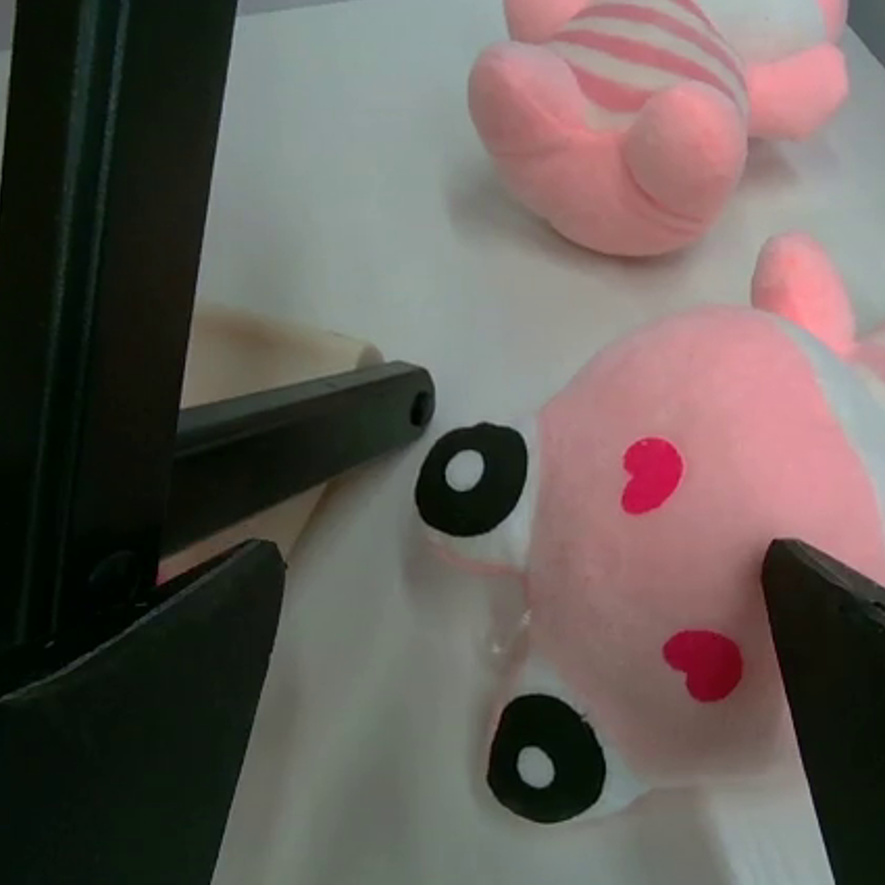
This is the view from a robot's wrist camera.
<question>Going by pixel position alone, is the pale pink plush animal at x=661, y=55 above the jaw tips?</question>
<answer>Yes.</answer>
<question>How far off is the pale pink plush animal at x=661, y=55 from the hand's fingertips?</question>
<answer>7.9 inches.</answer>
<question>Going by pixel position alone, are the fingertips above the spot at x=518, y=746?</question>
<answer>Yes.</answer>
